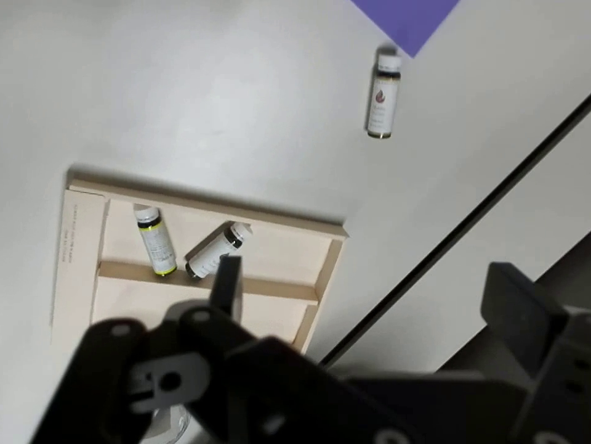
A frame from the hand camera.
[request] Range to the yellow-edged label located at x=156, y=240 in cm?
[reply] About 44.3 cm
[request] Range to the surface at x=207, y=121 in cm?
[reply] About 42.7 cm
[request] Range to the surface at x=362, y=98 in cm?
[reply] About 45.7 cm
[request] Range to the surface at x=64, y=231 in cm?
[reply] About 41.5 cm
[request] Range to the surface at x=202, y=386 in cm?
[reply] About 11.5 cm
[request] Range to the surface at x=580, y=137 in cm?
[reply] About 55.0 cm
[request] Is the camera more than 5 cm away from the surface at x=300, y=364?
[reply] Yes
